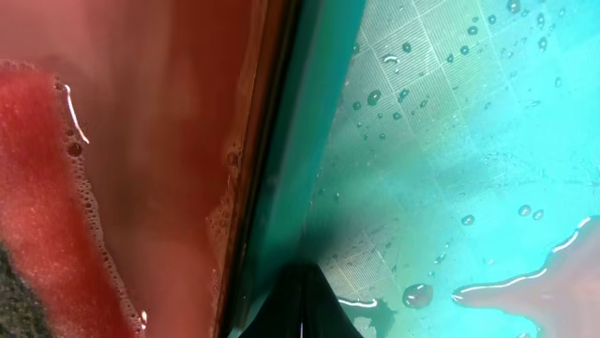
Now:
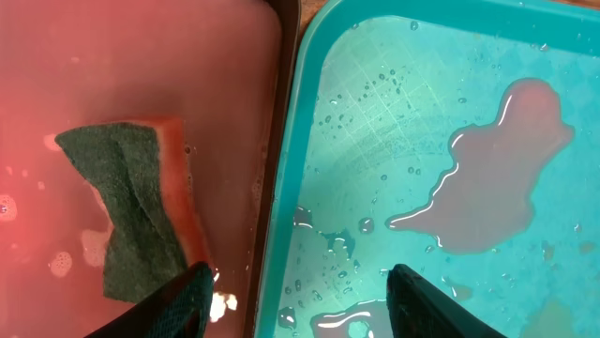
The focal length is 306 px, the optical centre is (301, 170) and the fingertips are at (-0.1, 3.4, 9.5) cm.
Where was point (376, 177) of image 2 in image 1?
[453, 219]
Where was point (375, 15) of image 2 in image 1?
out of view
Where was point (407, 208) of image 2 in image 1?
[499, 275]
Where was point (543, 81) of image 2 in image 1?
out of view
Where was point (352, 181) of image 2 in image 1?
[404, 222]
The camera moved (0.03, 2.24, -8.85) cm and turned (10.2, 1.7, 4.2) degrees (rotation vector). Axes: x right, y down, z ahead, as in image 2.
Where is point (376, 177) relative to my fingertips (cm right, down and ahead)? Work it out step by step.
Same point in image 1: (453, 219)
Lens distortion: small
Without the rotation = (453, 219) rotated by (-10.2, -1.7, -4.2) degrees = (453, 264)
Parallax in y = 264 - 177 = 87 px
Pixels from centre = 264 - 170 = 94 px
Depth = (focal length * move down - pixels from centre * move ahead) / parallax = (306 * 2.24 - 94 * (-8.85)) / 87 = (685.44 - (-831.9)) / 87 = 1517.34 / 87 = 17.4 cm
Right of the camera = (x - centre x) * depth / focal length = (376 - 301) * 17.4 / 306 = 4.3 cm
Down from the camera = (y - centre y) * depth / focal length = (177 - 170) * 17.4 / 306 = 0.4 cm
Offset = (right, down, depth) - fingertips = (4.3, 0.4, 17.4) - (-0.1, 3.4, 9.5) = (4.4, -3.0, 7.9) cm
Would the fingertips close on that exact spot? no
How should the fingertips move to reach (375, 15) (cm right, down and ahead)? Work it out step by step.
Same point in image 1: out of view, so can't triangulate
Estimated depth ~ 15.8 cm
Right of the camera = (x - centre x) * depth / focal length = (375 - 301) * 15.8 / 306 = 3.8 cm
Down from the camera = (y - centre y) * depth / focal length = (15 - 170) * 15.8 / 306 = -8.0 cm
Offset = (right, down, depth) - fingertips = (3.8, -8.0, 15.8) - (-0.1, 3.4, 9.5) = (3.9, -11.4, 6.3) cm
Would the fingertips close on that exact spot? no
